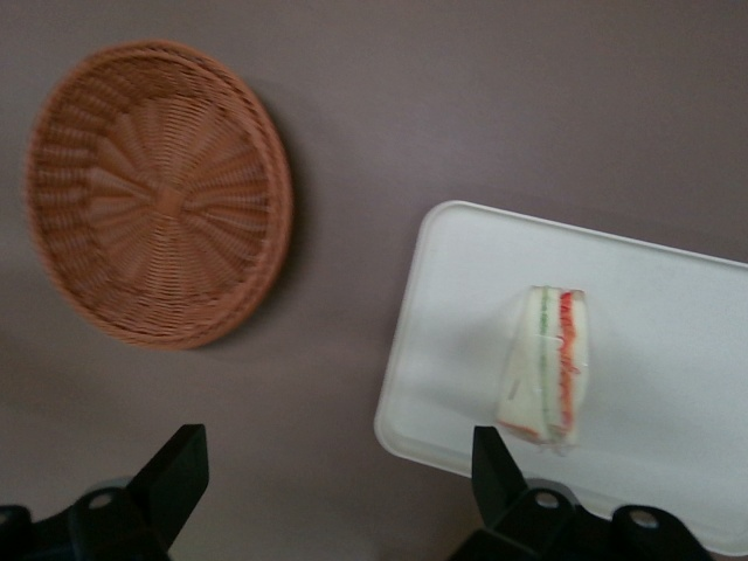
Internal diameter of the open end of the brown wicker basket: 272mm
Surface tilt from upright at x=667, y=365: 89°
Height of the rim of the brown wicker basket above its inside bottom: 46mm
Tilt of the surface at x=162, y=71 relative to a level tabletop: 60°
